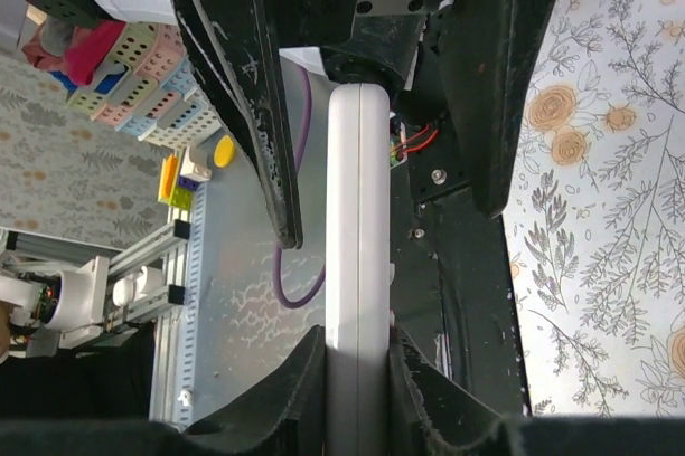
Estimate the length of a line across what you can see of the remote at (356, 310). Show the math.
Real size ~ 1.6 cm
Endpoints: (325, 310), (388, 310)
Size in pixels = 388 - 325 = 63 px
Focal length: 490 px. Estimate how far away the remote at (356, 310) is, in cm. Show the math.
Depth = focal length * real size / size in pixels = 490 * 1.6 / 63 = 12.4 cm
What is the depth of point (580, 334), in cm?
33.8
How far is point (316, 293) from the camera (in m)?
0.529
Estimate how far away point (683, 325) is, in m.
0.297
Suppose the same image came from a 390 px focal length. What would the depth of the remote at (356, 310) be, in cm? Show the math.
Depth = focal length * real size / size in pixels = 390 * 1.6 / 63 = 9.9 cm
